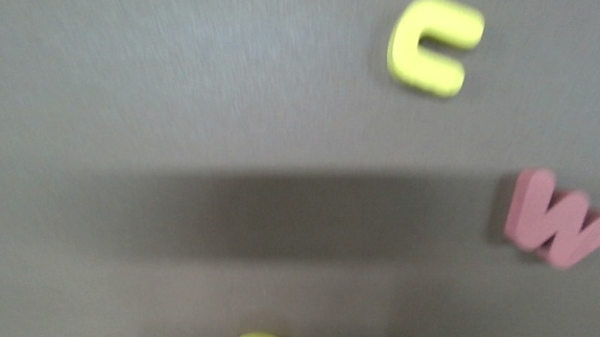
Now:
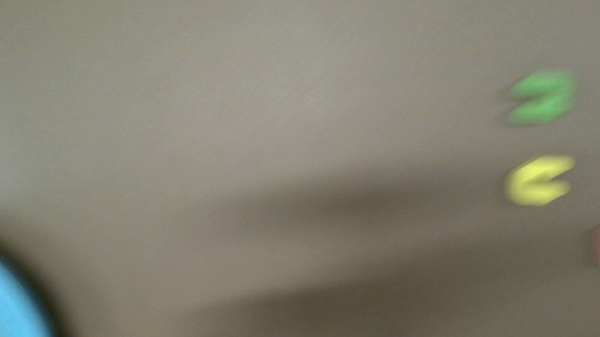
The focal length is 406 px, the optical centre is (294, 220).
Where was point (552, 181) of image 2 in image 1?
[457, 55]
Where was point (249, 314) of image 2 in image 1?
out of view
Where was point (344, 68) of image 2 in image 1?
out of view
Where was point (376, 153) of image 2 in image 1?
out of view
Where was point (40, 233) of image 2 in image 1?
out of view
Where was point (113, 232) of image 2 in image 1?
out of view
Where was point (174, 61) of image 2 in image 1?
out of view
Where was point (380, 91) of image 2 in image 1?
out of view
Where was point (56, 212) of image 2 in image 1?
out of view
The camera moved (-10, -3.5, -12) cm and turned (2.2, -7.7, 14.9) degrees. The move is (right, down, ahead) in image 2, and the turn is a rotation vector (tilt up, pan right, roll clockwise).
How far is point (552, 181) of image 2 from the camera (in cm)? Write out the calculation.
Match in image 1: (457, 55)
Lens distortion: small
Corrected for the turn = (457, 55) rotated by (-2.2, 7.7, -14.9) degrees = (471, 19)
Disparity in y = 19 - 181 = -162 px
Pixels from centre = 19 - 220 = -201 px
Depth = (focal length * move down - pixels from centre * move ahead) / disparity = (406 * (-3.5) - (-201) * (-12)) / (-162) = (-1421 - 2412) / (-162) = -3833 / (-162) = 23.7 cm
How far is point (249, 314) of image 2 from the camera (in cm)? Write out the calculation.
Match in image 1: out of view, so can't triangulate
Estimated depth ~ 26.6 cm
